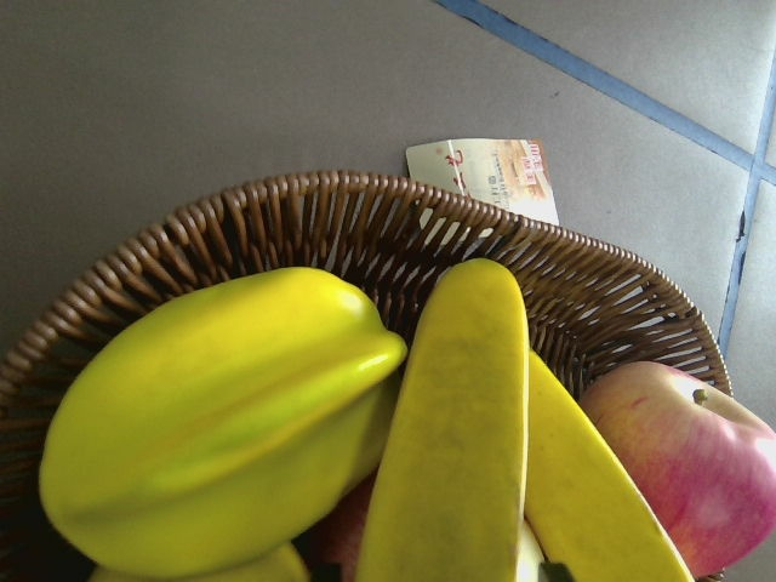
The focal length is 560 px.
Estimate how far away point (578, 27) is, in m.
0.265
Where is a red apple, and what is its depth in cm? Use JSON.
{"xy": [680, 449], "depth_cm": 20.2}
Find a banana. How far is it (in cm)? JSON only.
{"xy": [461, 437], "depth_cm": 13.7}
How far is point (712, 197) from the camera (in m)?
0.315
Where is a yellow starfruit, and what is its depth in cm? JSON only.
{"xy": [217, 411], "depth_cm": 13.1}
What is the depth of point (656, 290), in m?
0.239
